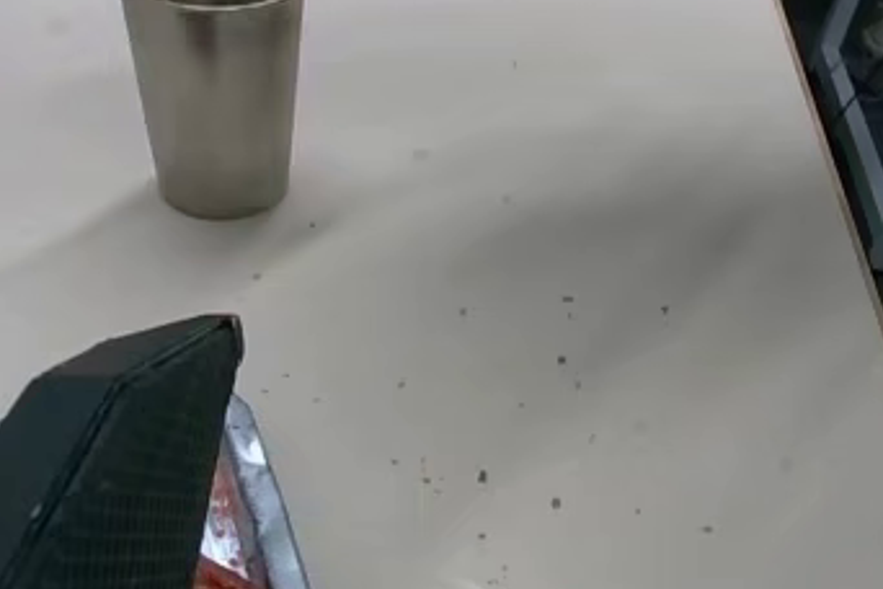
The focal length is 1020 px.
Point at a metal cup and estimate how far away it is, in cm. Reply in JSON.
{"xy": [215, 50], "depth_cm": 32.5}
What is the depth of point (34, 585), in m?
0.061
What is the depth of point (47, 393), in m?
0.077
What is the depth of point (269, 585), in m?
0.245
